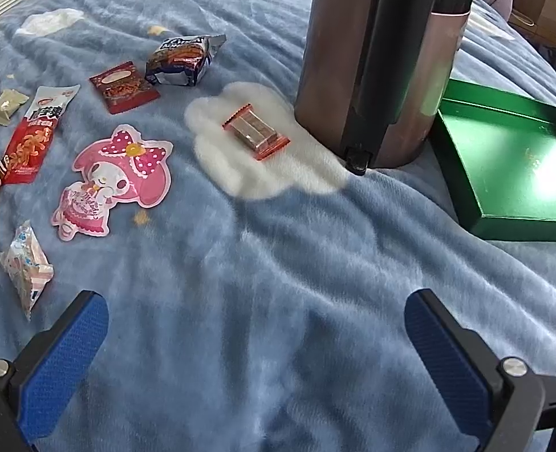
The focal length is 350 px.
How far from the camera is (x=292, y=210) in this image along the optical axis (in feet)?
0.881

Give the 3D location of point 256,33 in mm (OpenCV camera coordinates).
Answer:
(-27, -258, 424)

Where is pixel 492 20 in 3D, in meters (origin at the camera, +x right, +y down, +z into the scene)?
(0.601, -0.535, 0.703)

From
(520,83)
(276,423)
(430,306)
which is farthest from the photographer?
(520,83)

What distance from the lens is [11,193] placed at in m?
0.252

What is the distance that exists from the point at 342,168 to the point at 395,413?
0.642 ft

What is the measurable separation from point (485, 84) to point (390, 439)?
18.96 inches

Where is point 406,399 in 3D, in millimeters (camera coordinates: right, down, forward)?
(80, 108, 188)

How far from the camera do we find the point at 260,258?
0.790 ft

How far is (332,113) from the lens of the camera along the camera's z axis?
294mm

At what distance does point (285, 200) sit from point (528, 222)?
0.712 feet

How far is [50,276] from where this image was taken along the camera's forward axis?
8.22 inches

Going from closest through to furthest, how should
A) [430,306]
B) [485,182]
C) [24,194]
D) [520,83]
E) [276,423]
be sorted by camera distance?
[430,306]
[276,423]
[24,194]
[485,182]
[520,83]

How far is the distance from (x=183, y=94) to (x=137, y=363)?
0.267m

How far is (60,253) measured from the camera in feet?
0.744

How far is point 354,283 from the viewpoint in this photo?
0.232m

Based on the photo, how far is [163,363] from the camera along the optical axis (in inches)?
7.62

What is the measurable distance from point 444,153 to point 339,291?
0.618ft

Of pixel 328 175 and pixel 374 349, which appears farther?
pixel 328 175

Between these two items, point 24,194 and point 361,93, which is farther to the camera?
point 24,194

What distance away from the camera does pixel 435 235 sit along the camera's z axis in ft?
0.858

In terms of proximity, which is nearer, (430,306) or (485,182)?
(430,306)

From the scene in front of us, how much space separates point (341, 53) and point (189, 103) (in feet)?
0.537
